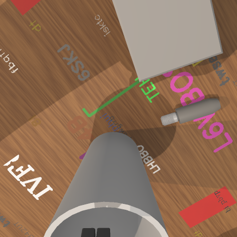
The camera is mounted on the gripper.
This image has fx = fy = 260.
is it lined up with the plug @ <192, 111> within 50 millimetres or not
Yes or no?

No

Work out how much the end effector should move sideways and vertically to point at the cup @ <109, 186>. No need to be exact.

Approximately 4 millimetres right and 1 millimetre up.

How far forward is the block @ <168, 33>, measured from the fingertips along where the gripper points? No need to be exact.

Looks like 77 millimetres.

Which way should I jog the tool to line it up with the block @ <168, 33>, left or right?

Right, no doubt.

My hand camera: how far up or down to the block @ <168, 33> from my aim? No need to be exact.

Just 73 millimetres up.

